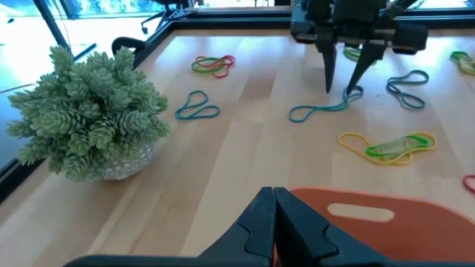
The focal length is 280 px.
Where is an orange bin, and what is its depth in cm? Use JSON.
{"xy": [427, 233], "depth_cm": 19.8}
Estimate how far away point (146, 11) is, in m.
3.296
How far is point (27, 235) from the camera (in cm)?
28.8
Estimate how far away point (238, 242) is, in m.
0.063
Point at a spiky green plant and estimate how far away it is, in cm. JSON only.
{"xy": [92, 107], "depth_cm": 25.4}
